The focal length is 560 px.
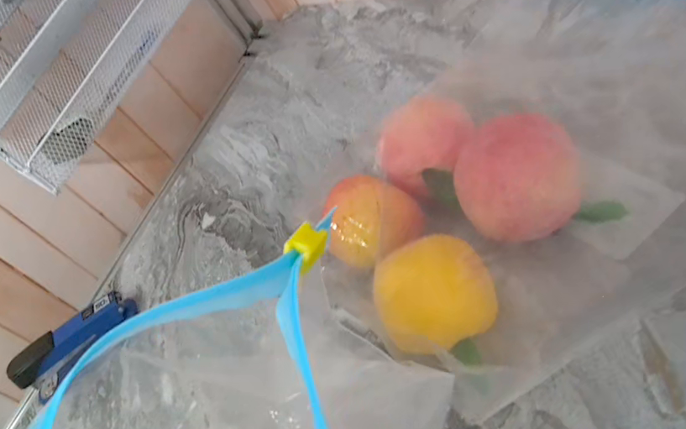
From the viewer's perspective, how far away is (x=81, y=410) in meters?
0.56

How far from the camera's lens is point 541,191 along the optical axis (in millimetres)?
388

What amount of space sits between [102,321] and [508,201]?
0.41m

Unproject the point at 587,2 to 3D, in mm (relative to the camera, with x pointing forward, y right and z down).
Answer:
(519, 189, -161)

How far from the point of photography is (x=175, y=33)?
29.20 inches

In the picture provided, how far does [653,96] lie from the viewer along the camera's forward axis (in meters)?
0.45

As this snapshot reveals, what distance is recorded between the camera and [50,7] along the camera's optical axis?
0.57 meters

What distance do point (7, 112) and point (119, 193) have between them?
0.22 metres

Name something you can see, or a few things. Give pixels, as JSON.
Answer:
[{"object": "clear zip-top bag", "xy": [384, 421]}, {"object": "slider", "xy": [305, 241]}]

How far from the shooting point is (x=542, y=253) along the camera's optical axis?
42.4cm

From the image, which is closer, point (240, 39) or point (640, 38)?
point (640, 38)

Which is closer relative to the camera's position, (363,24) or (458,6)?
(458,6)

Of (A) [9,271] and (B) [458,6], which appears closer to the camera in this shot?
(B) [458,6]

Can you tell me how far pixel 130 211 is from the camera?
755 mm

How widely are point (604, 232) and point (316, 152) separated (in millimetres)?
275

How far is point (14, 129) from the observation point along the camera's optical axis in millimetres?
545

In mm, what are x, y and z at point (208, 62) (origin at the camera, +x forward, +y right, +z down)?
(785, -196, -204)

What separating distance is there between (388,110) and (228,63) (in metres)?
0.34
